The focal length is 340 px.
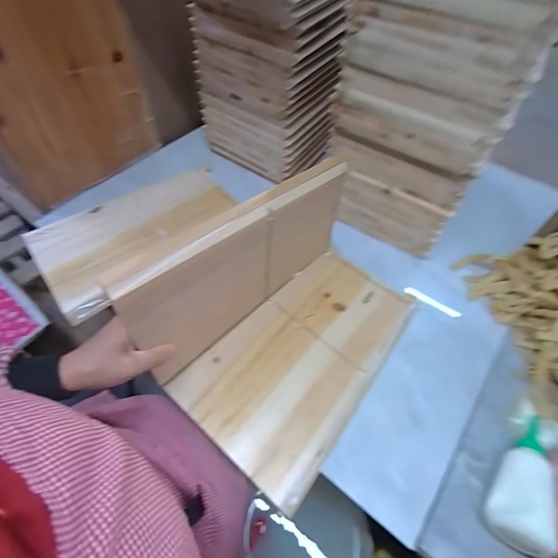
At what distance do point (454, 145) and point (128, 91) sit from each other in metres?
0.619

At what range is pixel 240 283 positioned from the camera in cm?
47.0

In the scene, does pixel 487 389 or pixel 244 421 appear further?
pixel 487 389

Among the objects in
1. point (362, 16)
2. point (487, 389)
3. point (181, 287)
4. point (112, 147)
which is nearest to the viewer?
point (181, 287)

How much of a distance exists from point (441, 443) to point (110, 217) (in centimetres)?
66.6

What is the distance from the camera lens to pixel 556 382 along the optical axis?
0.489 m

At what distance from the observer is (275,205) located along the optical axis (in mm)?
415

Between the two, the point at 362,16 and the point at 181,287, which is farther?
the point at 362,16

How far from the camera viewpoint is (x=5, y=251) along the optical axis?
138.2 centimetres

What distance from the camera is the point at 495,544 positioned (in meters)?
0.393

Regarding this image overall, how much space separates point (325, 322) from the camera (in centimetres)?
53.1

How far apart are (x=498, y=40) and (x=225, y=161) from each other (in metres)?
0.555

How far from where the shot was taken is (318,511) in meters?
0.720

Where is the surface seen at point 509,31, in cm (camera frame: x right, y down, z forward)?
(24.3, -26.0, 35.6)

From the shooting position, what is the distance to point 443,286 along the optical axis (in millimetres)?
600

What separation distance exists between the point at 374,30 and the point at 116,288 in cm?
43.3

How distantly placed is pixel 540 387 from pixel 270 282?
42.3 cm

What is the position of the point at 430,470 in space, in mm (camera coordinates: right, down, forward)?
(193, 244, 431)

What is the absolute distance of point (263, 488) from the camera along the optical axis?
0.401m

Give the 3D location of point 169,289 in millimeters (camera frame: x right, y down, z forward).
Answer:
(-115, 11, 354)

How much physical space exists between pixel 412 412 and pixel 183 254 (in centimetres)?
37.6

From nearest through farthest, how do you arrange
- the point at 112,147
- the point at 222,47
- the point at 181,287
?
the point at 181,287 < the point at 222,47 < the point at 112,147

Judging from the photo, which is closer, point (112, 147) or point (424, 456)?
point (424, 456)
